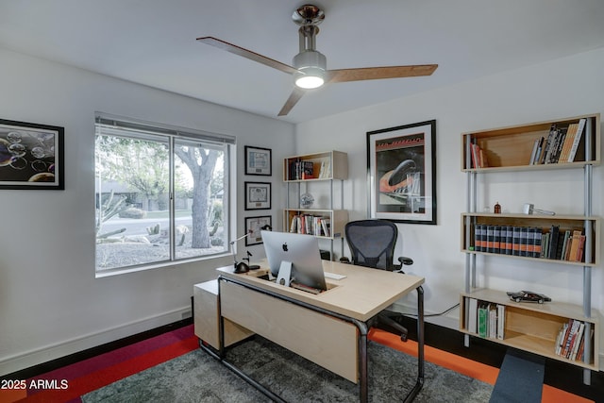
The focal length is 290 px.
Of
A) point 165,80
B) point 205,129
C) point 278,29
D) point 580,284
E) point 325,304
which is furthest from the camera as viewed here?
point 205,129

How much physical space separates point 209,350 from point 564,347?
108 inches

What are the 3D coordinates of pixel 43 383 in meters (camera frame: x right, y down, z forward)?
(-1.88, 1.33, 2.10)

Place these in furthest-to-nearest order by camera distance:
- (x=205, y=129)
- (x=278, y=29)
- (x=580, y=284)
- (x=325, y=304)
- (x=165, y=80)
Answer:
(x=205, y=129) → (x=165, y=80) → (x=580, y=284) → (x=278, y=29) → (x=325, y=304)

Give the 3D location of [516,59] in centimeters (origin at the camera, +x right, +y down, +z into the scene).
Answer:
(175, -116, 235)

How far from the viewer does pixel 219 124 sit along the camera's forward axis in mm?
3496

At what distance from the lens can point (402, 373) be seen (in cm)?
217

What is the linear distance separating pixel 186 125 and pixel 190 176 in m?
0.57

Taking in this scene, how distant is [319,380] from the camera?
82.0 inches

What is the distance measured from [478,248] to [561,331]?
783 mm

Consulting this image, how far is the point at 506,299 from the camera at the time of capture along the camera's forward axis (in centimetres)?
237

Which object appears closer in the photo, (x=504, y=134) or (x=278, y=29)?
(x=278, y=29)

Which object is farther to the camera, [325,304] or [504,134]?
[504,134]

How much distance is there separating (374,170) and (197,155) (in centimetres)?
212

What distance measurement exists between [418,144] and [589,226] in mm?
1553

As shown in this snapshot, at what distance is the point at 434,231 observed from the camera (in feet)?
9.91

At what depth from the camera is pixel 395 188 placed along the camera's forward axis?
10.8ft

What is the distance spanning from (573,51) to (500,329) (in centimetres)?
226

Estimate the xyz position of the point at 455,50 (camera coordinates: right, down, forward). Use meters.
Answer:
(1.17, -1.15, 2.19)

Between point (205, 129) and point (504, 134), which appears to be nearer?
point (504, 134)

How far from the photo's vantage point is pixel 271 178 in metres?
4.09

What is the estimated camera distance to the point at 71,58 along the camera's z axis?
2.31m

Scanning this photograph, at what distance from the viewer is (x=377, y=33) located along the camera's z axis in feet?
6.43
